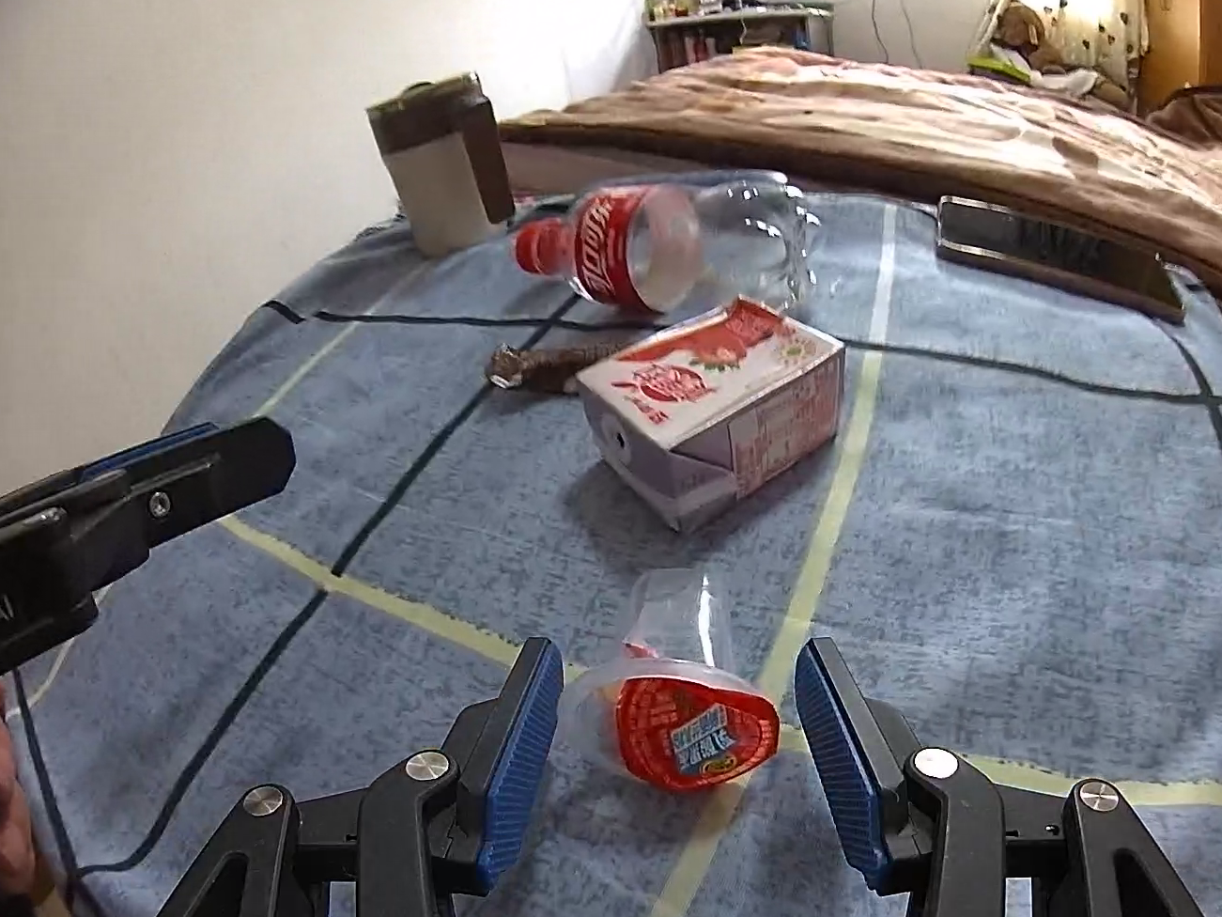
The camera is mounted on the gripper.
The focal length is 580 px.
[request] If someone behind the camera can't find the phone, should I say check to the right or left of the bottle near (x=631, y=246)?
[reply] Right.
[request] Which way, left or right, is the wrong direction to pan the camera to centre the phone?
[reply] Left.
